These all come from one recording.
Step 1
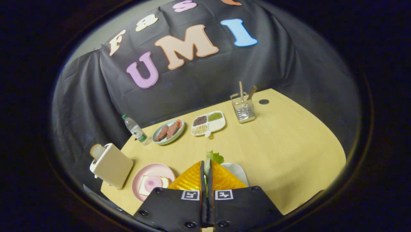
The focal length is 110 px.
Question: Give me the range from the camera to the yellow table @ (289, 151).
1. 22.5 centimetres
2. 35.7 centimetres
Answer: 1. 22.5 centimetres

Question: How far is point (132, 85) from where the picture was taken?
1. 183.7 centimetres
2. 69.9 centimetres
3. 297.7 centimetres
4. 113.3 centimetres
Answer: 2. 69.9 centimetres

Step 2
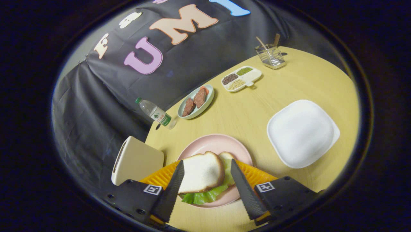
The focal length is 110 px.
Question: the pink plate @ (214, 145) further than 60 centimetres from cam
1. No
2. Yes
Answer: 1. No

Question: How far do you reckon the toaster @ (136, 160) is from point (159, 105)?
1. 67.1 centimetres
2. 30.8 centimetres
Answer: 1. 67.1 centimetres

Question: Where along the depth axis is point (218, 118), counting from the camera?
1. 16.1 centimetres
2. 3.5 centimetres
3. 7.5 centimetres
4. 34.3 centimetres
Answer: 4. 34.3 centimetres

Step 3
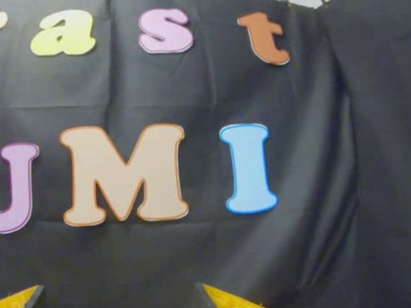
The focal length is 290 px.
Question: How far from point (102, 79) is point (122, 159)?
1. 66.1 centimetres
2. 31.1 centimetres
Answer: 2. 31.1 centimetres

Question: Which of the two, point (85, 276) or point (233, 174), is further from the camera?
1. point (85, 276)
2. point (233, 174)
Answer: 2. point (233, 174)

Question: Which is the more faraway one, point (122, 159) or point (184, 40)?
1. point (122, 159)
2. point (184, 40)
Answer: 2. point (184, 40)

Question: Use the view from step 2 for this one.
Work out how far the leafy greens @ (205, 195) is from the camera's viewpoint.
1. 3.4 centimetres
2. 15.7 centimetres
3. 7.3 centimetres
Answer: 2. 15.7 centimetres

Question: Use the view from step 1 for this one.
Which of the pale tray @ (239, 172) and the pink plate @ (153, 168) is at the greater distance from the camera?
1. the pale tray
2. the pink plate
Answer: 2. the pink plate

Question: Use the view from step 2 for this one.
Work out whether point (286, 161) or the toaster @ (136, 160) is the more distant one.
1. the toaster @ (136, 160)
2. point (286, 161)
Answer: 1. the toaster @ (136, 160)

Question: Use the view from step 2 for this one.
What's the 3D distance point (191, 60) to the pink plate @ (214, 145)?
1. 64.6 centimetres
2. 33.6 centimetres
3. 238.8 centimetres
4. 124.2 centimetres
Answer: 1. 64.6 centimetres

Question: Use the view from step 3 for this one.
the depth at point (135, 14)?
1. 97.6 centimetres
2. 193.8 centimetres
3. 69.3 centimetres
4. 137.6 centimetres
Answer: 1. 97.6 centimetres

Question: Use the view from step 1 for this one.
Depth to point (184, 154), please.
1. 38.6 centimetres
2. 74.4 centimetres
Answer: 1. 38.6 centimetres

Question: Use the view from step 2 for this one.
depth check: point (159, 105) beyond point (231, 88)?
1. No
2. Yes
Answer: 2. Yes

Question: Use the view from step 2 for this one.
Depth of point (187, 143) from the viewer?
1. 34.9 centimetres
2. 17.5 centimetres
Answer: 1. 34.9 centimetres

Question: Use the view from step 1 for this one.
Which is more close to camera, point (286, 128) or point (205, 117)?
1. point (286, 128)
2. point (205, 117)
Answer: 1. point (286, 128)

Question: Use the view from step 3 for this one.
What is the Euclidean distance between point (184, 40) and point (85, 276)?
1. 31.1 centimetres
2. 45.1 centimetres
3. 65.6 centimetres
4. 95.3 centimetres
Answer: 4. 95.3 centimetres

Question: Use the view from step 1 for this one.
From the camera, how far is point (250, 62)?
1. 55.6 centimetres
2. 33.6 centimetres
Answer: 1. 55.6 centimetres

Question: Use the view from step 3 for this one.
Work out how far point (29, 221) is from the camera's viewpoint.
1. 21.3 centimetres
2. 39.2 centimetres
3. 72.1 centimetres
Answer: 3. 72.1 centimetres

